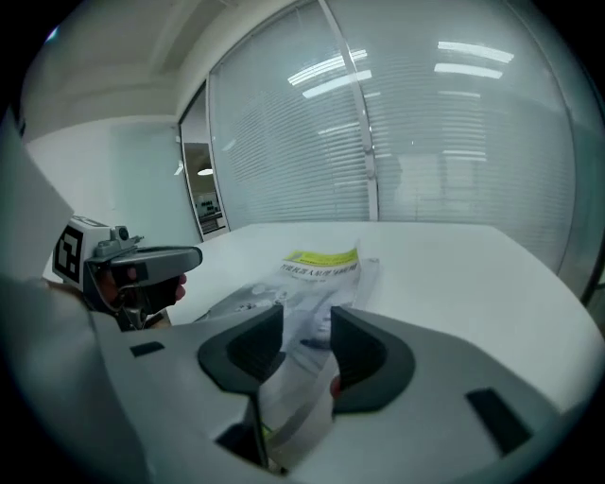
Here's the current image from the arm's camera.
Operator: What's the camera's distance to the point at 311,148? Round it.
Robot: That's 22 inches.
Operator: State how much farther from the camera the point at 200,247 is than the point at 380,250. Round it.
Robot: Looks like 10 inches.
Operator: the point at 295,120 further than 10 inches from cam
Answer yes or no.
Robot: yes
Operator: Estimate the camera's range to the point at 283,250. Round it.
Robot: It's 15 inches away.
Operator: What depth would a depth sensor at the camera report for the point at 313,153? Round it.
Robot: Estimated at 22 inches.
